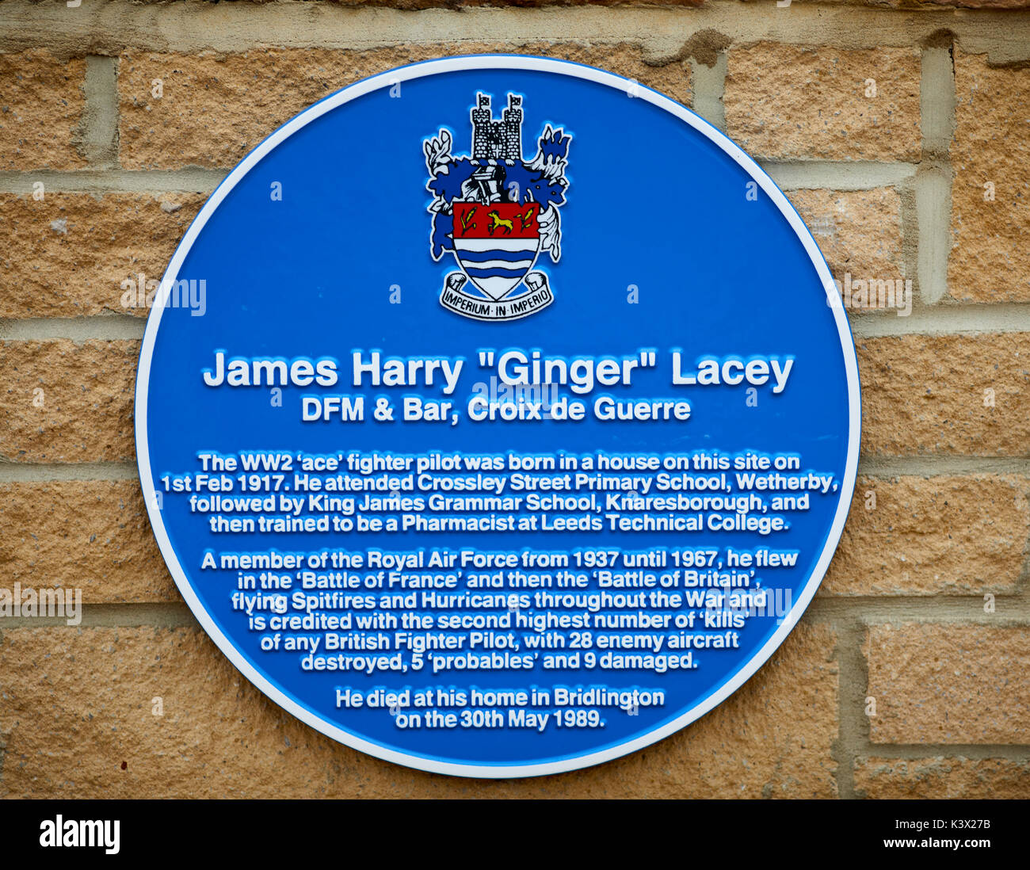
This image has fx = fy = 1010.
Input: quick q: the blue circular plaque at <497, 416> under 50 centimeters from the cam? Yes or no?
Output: No
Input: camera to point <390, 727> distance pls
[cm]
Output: 67.7 centimeters from the camera.
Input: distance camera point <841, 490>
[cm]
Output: 66.8 centimeters from the camera.
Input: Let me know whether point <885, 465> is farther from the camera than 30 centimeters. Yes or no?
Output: Yes
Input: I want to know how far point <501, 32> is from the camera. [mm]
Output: 687 millimeters from the camera.
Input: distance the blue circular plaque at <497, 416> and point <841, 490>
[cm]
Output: Just about 23.2 centimeters.
